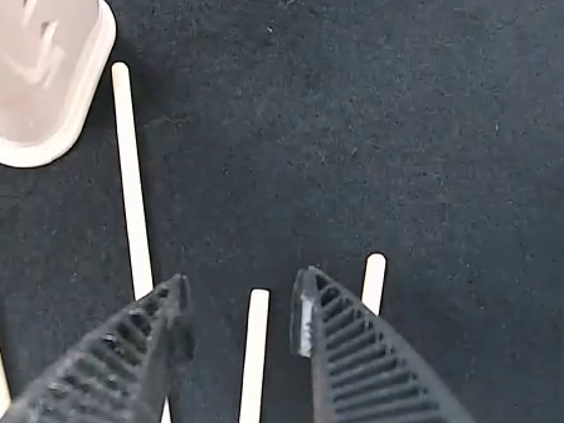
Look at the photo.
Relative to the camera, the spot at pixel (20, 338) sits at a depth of 0.169 meters.
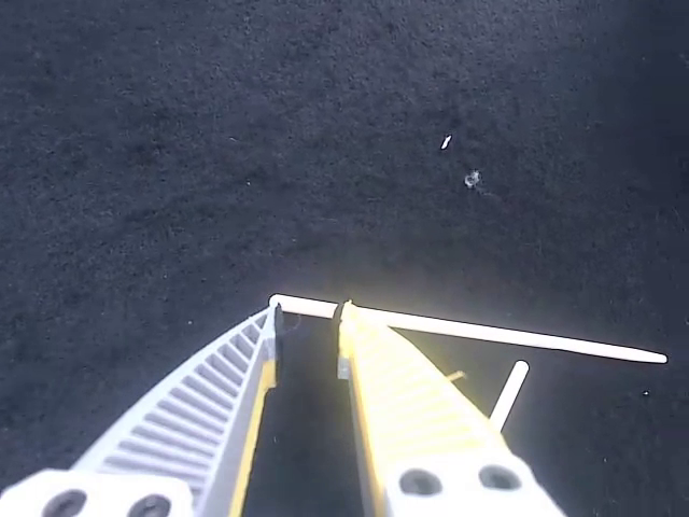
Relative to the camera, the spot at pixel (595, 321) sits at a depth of 0.223 meters.
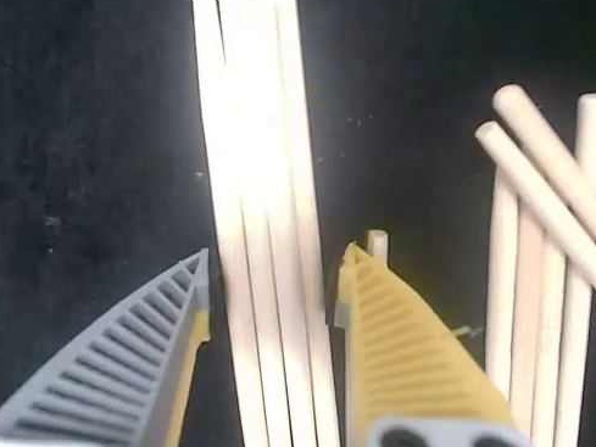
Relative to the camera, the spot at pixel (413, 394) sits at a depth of 0.091 meters.
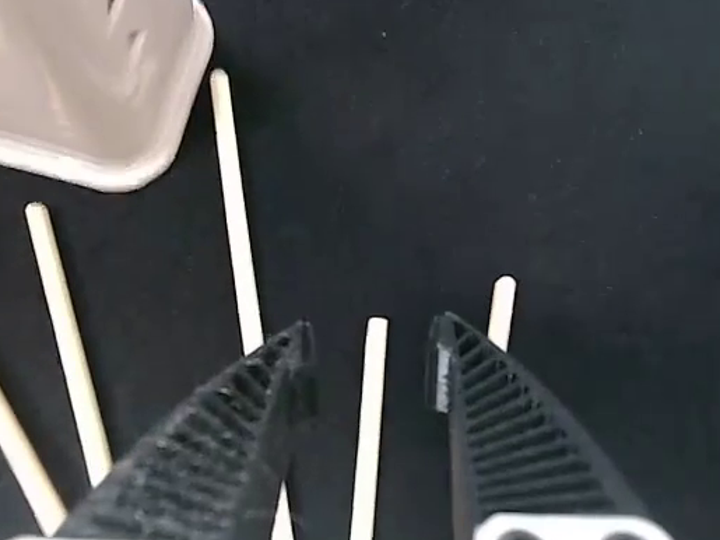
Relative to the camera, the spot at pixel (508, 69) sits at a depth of 0.213 meters.
